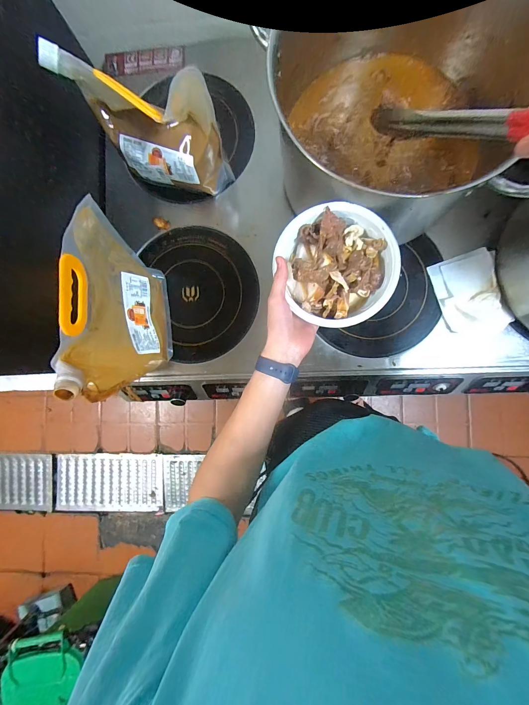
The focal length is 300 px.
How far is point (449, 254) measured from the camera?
59.0 cm

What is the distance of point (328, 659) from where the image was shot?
0.545 ft

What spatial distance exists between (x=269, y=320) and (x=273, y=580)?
0.283m

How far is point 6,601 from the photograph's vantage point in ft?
4.423

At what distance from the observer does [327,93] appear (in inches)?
21.10

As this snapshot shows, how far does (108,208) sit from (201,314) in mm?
321

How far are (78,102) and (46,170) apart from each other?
0.168 meters

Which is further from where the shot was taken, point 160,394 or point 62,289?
point 160,394

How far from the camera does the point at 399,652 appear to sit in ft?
0.538

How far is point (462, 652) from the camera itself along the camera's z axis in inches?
6.29

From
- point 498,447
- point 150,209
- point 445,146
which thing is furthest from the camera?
point 498,447

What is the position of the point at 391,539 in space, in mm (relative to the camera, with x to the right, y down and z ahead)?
(102, 151, 239)

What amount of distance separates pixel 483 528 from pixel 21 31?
0.860 m

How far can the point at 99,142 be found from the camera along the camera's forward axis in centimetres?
61.5

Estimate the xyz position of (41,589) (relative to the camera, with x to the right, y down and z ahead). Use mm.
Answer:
(-1059, 1127, 1407)

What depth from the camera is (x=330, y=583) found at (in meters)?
0.204

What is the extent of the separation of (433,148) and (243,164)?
1.183ft

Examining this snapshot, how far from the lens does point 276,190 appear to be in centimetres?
66.8

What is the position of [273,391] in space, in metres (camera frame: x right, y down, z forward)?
(0.012, 0.053, 0.405)

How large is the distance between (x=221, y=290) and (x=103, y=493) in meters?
1.463

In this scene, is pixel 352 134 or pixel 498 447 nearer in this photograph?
pixel 352 134

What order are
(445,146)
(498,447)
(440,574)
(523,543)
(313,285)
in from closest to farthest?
(440,574)
(523,543)
(313,285)
(445,146)
(498,447)

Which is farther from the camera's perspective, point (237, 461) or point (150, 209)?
point (150, 209)
